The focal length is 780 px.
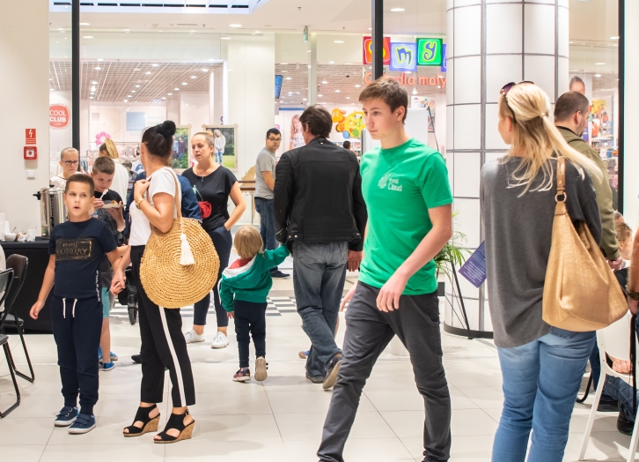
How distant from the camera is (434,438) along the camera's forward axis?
3.16 m

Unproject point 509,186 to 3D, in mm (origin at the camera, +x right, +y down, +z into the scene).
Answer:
(592, -139, 2461)

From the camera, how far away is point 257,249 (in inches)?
188

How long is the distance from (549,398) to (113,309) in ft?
19.1

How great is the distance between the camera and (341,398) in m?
3.03

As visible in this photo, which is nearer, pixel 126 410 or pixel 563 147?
pixel 563 147

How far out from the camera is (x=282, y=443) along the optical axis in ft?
12.3

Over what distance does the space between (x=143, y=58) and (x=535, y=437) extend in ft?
49.9

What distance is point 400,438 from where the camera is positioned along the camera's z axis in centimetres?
383

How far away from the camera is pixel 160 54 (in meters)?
16.3

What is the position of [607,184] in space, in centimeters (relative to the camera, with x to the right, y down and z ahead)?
(126, -20, 346)

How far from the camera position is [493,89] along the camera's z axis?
5.98 meters

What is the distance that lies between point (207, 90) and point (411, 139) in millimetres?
15790

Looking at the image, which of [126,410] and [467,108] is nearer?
[126,410]

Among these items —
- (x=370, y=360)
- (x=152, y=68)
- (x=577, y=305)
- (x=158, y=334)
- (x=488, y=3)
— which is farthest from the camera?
(x=152, y=68)

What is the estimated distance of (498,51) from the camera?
594 cm

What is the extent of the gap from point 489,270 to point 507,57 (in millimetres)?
3764

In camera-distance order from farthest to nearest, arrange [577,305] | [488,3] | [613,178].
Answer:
[613,178]
[488,3]
[577,305]

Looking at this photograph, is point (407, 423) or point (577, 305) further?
point (407, 423)

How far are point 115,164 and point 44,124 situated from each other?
3.58ft

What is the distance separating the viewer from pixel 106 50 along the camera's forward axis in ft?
53.2

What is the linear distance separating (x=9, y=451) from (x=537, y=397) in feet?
7.95

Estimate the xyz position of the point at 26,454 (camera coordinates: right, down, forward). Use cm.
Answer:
(-134, 102, 354)
